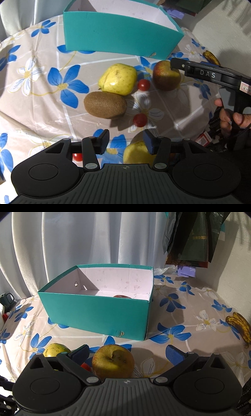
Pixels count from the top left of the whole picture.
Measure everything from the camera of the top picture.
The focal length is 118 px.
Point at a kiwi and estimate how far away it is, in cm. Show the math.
Position in the image: (105, 105)
Edges: (83, 101), (125, 109)
Size in pixels = √((125 − 83)² + (109 − 101)²) = 43 px
Real size ≈ 7.0 cm
Distance from the camera = focal length × real size ÷ size in pixels = 118 × 7.0 ÷ 43 = 19.2 cm
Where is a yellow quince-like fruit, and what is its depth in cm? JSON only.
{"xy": [118, 79], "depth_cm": 18.9}
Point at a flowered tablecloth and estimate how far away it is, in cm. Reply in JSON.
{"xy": [39, 97], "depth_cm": 18.5}
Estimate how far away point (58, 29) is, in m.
0.271
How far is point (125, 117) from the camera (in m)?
0.220
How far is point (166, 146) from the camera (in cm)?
8.2
